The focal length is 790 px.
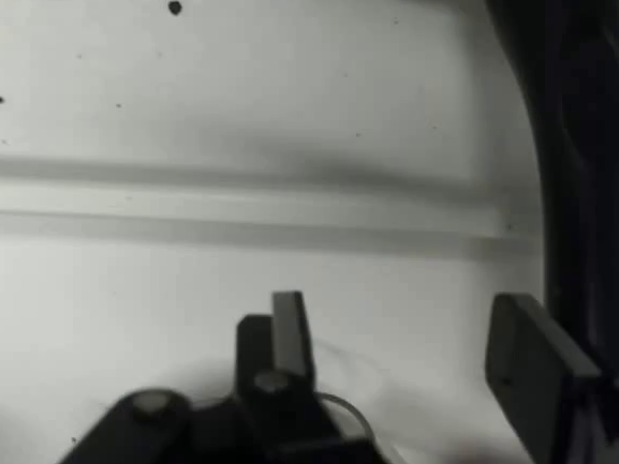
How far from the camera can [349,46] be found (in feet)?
0.919

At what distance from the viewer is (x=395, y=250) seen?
29.5 cm

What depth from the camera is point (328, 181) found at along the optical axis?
0.942 ft

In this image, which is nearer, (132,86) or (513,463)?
(132,86)

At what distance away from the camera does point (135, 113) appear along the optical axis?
10.76 inches

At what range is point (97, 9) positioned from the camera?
0.873 ft

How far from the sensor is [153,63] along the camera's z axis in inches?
10.69

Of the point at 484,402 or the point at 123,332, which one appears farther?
the point at 484,402

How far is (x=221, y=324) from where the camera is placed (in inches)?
11.51

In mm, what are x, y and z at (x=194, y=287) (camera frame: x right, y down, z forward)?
(-43, 21, 288)

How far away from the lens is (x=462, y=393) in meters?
0.310

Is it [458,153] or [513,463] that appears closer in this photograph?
[458,153]

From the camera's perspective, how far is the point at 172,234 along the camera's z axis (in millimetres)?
283

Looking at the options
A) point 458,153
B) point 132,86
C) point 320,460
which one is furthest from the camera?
point 458,153

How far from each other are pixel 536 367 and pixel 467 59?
0.166 metres

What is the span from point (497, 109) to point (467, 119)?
0.011m

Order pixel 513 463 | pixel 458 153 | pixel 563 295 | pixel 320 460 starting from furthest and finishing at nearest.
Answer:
pixel 513 463, pixel 458 153, pixel 563 295, pixel 320 460

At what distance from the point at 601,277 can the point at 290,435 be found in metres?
0.142

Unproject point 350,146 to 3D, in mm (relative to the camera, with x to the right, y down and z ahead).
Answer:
(14, -31, 286)

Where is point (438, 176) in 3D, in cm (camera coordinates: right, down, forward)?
(4.7, -2.0, 29.3)

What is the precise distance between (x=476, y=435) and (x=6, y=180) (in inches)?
7.91

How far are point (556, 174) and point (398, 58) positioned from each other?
3.20 inches
